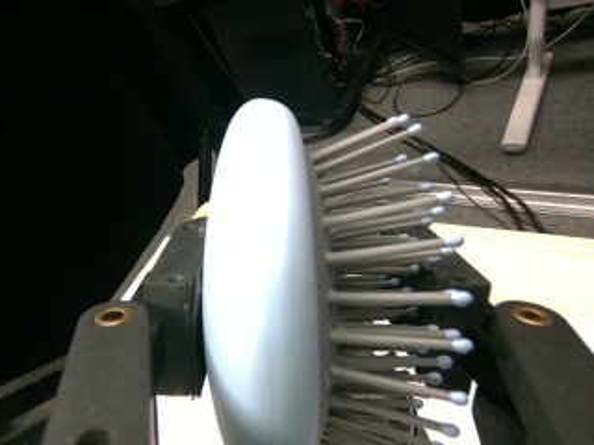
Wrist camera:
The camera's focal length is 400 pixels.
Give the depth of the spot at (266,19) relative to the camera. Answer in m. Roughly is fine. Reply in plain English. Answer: Relative to the camera, the spot at (266,19) sits at a depth of 1.46 metres.
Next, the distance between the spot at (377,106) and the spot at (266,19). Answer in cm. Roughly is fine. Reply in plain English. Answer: A string stretched from the spot at (377,106) to the spot at (266,19) would measure 59 centimetres.
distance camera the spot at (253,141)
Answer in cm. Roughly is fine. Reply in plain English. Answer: The camera sees the spot at (253,141) at a depth of 8 centimetres.
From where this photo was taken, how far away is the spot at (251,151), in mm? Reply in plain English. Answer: From the lens, the spot at (251,151) is about 75 millimetres away.
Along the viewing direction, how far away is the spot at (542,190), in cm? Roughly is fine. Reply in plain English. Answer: The z-distance from the camera to the spot at (542,190) is 120 centimetres.
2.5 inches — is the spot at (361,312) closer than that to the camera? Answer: No.
